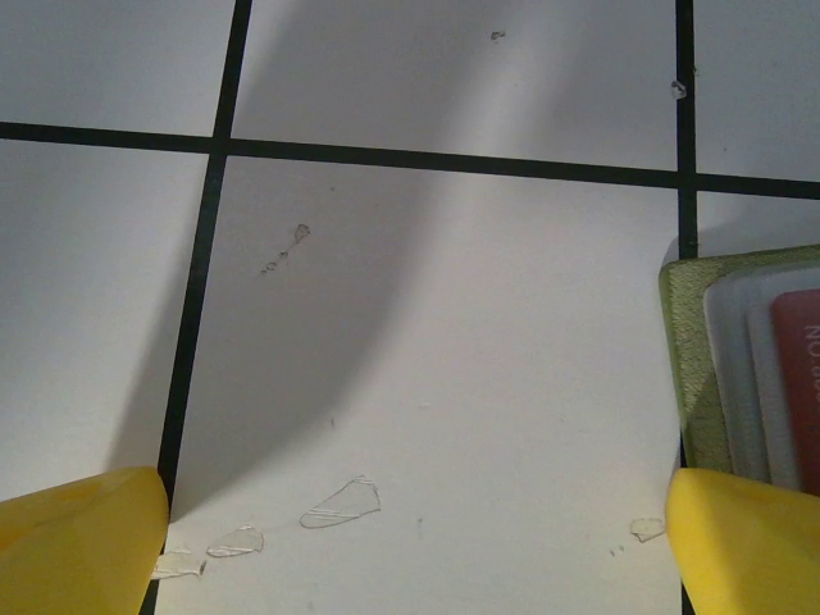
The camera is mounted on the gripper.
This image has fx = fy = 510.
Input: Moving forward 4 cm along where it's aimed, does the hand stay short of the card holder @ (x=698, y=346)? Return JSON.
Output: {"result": false}
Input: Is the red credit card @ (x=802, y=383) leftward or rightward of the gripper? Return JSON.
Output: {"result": "right"}
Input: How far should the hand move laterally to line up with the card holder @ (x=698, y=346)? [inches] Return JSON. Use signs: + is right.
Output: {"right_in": 2.2}
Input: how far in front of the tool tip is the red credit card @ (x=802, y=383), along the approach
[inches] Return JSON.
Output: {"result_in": 0.3}
